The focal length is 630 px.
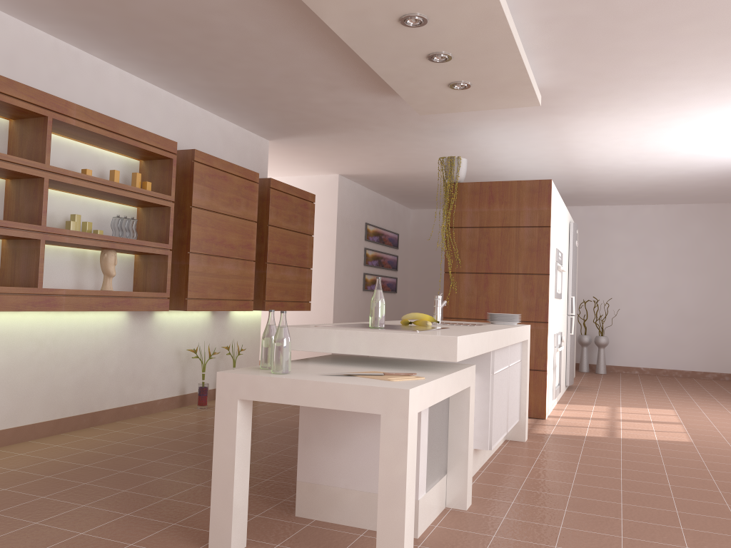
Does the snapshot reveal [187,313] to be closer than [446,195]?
Yes

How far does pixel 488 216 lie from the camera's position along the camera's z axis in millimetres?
5484

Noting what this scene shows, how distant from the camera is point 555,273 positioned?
18.8 feet

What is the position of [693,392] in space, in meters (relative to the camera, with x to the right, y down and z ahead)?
(3.80, 1.38, 7.34)

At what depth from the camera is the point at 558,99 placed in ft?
15.7

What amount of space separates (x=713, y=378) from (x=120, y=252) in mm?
8154

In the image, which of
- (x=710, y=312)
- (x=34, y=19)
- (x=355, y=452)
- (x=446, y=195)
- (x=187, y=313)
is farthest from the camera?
(x=710, y=312)

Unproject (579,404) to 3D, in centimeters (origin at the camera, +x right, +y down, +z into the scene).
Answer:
(207, 126, 614)

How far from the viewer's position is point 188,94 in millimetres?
4994

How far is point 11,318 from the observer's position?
3712 millimetres

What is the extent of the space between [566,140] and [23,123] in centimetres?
450

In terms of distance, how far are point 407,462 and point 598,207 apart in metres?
8.46

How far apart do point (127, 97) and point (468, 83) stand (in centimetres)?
242

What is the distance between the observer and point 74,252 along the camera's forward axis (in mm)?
4044

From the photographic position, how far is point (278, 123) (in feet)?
18.8

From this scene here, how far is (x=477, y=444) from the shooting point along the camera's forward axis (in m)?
3.41

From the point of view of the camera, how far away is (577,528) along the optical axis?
8.75 ft

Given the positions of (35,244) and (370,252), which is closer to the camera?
(35,244)

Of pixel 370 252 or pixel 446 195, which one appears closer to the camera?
pixel 446 195

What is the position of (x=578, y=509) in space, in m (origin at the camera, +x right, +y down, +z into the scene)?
(0.98, 1.09, 2.92)

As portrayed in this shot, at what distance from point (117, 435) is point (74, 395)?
0.41 m

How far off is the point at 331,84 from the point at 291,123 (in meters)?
1.16

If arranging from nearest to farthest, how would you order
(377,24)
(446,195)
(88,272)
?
1. (377,24)
2. (88,272)
3. (446,195)
